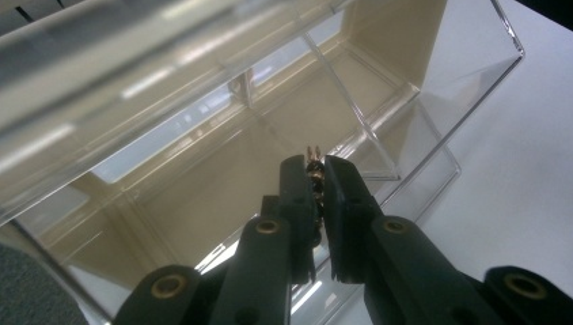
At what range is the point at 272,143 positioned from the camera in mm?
234

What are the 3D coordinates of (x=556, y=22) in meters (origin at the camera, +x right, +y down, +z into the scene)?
(0.465, -0.241, 0.506)

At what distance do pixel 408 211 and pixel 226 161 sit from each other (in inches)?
9.34

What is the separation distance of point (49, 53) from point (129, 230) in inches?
5.14

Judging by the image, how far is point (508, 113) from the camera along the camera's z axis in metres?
0.420

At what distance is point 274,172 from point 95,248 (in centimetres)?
13.2

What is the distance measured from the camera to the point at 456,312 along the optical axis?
0.046 meters

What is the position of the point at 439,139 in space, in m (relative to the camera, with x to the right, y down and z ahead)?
(0.149, -0.022, 0.285)

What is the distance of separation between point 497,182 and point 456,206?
69 mm

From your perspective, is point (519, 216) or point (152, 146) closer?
point (152, 146)

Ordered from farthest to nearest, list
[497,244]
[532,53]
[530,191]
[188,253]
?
[532,53]
[530,191]
[497,244]
[188,253]

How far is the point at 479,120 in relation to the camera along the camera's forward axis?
0.413m

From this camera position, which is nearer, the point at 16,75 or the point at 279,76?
the point at 16,75

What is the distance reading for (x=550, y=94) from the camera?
0.436 m

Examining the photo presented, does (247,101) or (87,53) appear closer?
(87,53)

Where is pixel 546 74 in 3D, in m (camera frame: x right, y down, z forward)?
(0.404, -0.137, 0.454)

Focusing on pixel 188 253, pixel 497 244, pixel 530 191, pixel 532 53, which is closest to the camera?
pixel 188 253

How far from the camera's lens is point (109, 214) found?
20.4cm

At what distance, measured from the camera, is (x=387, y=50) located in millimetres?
263

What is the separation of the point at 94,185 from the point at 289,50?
0.600 ft

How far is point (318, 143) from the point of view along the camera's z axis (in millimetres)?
240

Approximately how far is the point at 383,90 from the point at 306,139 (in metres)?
0.089

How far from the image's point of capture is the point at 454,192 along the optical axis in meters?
0.365
